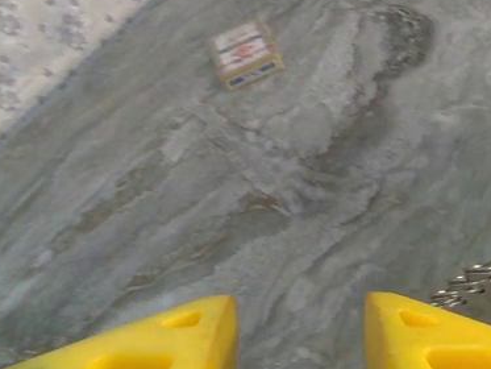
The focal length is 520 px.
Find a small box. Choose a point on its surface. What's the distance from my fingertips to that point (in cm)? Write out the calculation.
Where the fingertips would meet: pixel (296, 323), depth ~ 9.3 cm
Small box: pixel (246, 56), depth ~ 50.4 cm
Ahead = object depth - fingertip depth = 50.4 - 9.3 = 41.1 cm
Right of the fingertips ~ -4.3 cm
Down from the fingertips ~ -10.6 cm
Distance = sqrt(ahead**2 + right**2 + down**2) = sqrt(41.1**2 + (-4.3)**2 + (-10.6)**2) = 42.7 cm
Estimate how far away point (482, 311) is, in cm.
12.4
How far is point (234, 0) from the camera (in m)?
0.65
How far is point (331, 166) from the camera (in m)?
0.39
